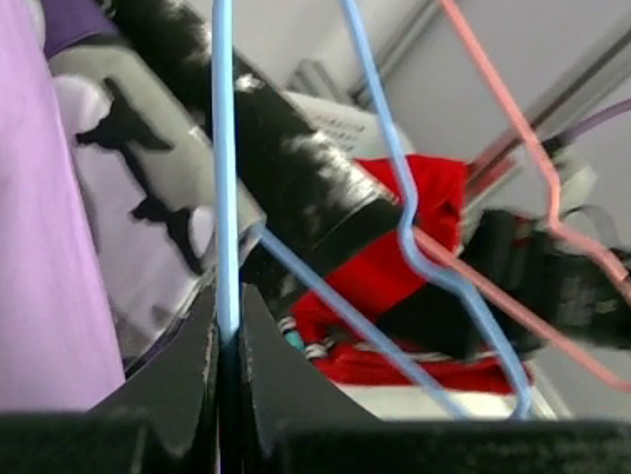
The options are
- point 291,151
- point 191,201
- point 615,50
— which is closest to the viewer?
point 191,201

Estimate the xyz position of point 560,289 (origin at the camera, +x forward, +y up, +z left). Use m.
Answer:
(0.444, -0.034, -0.157)

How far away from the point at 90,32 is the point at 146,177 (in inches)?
3.58

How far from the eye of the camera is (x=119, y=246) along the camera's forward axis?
332 mm

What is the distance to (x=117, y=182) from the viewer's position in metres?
0.321

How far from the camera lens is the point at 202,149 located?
12.30 inches

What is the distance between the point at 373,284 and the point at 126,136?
361 mm

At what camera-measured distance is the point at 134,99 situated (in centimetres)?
31.6

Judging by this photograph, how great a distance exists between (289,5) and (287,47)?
0.076 metres

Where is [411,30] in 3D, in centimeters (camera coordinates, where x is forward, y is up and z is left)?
(95.1, 29.6, -13.6)

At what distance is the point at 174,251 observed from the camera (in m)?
0.311

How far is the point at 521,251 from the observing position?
43.9cm

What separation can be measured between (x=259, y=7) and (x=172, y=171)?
539 millimetres

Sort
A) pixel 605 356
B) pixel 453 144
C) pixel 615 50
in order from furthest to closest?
pixel 453 144
pixel 605 356
pixel 615 50

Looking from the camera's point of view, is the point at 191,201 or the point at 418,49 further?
the point at 418,49

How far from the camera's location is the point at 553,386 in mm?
871

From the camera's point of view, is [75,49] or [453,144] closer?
[75,49]

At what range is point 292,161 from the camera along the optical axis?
0.348 meters

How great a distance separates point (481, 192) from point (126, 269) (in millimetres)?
515

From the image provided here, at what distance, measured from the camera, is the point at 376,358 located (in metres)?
0.528

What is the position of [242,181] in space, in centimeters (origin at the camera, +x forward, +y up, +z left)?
(35.7, 3.1, 4.1)

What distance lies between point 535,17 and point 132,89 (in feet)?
2.138

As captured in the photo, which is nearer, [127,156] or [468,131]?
[127,156]
